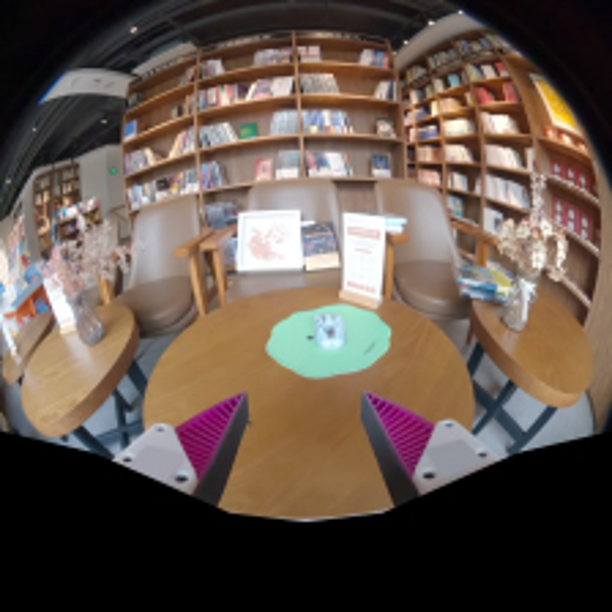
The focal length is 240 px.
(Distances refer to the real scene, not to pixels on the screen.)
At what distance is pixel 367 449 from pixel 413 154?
4.477m

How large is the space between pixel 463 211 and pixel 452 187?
0.362m

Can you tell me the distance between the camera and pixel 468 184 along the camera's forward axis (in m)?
2.208

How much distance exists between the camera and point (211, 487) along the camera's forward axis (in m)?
0.070

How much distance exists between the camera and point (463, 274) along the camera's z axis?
2.013ft

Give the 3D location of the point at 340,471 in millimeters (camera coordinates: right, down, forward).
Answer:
(42, 206, 241)

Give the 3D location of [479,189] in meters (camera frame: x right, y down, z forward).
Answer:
(1.890, -1.258, 1.842)

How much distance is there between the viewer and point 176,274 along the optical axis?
43.93 inches

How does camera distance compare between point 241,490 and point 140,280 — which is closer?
point 241,490

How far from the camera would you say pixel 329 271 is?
1022mm

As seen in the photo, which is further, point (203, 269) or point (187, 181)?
point (187, 181)

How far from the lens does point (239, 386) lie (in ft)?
1.225

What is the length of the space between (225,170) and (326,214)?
138.8cm

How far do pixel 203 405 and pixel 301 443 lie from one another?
169 millimetres

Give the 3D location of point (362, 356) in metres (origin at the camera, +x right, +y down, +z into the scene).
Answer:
(0.101, 0.094, 0.422)

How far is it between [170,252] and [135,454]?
1.258 m

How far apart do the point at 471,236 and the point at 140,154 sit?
12.372ft

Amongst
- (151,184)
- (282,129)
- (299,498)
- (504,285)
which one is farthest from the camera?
(151,184)

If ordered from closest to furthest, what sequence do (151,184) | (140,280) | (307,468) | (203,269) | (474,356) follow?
(307,468) → (474,356) → (203,269) → (140,280) → (151,184)

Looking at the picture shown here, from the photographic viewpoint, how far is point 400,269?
103.1 centimetres

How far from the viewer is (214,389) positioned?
0.366 metres

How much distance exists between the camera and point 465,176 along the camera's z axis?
215.9cm

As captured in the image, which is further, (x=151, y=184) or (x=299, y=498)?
(x=151, y=184)
